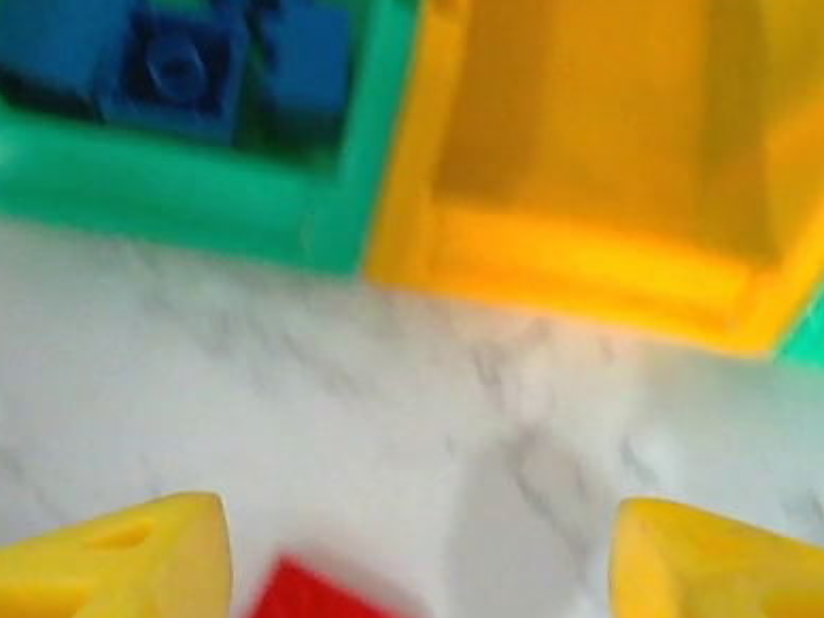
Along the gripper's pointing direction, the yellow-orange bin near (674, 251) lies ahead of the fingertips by 13.1 cm.
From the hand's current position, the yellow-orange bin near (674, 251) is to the right.
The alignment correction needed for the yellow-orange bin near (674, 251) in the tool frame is 6.7 cm right and 3.1 cm down.
